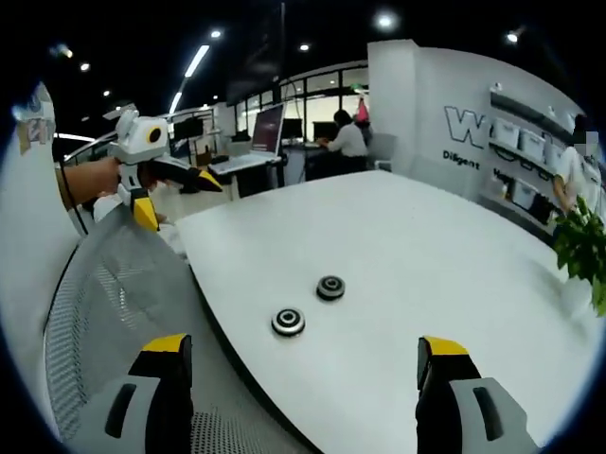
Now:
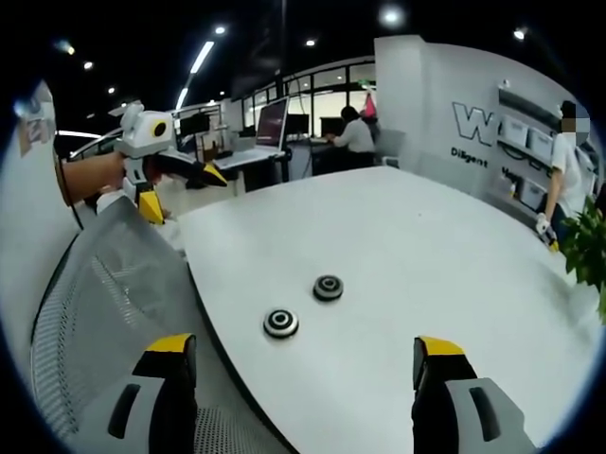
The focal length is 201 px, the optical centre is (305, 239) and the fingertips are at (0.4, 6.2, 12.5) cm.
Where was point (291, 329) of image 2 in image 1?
[298, 327]
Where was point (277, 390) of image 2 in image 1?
[288, 387]
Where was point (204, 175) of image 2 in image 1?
[199, 181]
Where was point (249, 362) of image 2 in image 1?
[259, 361]
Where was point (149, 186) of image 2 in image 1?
[143, 192]
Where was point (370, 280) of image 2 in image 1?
[370, 280]
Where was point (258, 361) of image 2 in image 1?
[268, 359]
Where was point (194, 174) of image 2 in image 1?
[189, 180]
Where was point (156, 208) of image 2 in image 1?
[150, 213]
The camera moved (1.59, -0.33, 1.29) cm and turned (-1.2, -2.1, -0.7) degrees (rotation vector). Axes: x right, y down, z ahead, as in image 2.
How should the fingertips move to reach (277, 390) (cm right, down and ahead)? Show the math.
In image 1: (288, 387)
Lens distortion: too large to triangulate
Depth by eye ≈ 16.9 cm
Right of the camera ≈ -3.0 cm
Down from the camera ≈ 16.1 cm
From the fingertips = (right, down, depth) - fingertips = (-3.0, 16.1, 16.9) - (0.4, 6.2, 12.5) = (-3.4, 9.9, 4.4) cm
If I closed now, would that point be between the fingertips? no
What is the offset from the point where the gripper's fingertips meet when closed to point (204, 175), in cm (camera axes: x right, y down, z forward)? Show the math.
In image 1: (199, 181)
Lens distortion: too large to triangulate
Depth by eye ≈ 26.1 cm
Right of the camera ≈ -15.1 cm
Down from the camera ≈ -9.6 cm
From the fingertips = (right, down, depth) - fingertips = (-15.1, -9.6, 26.1) - (0.4, 6.2, 12.5) = (-15.5, -15.8, 13.6) cm
If I closed now, would that point be between the fingertips? no
